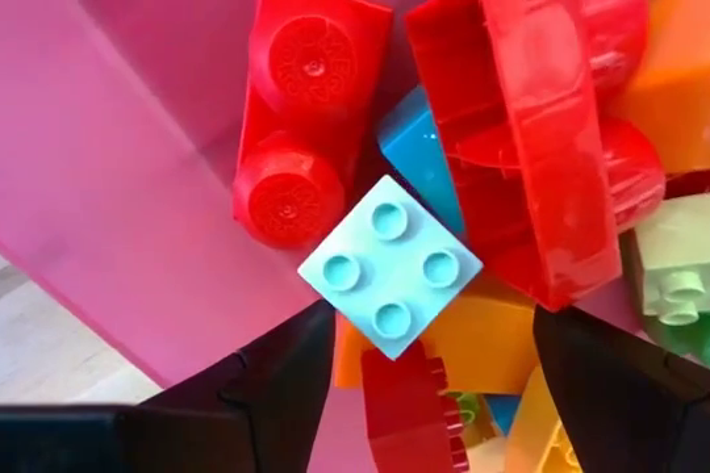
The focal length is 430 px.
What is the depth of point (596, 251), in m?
0.085
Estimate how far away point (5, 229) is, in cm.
13.2
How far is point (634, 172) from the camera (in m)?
0.088
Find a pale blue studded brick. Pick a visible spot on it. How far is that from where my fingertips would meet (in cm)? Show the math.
Where the fingertips would meet: pixel (438, 314), depth: about 11.0 cm
Pale blue studded brick: pixel (391, 267), depth: about 9.7 cm
Ahead = object depth - fingertip depth = 9.7 - 11.0 = -1.3 cm
Right of the fingertips: about -1.2 cm
Down from the fingertips: about -1.3 cm
Distance = sqrt(ahead^2 + right^2 + down^2) = sqrt((-1.3)^2 + (-1.2)^2 + (-1.3)^2) = 2.2 cm
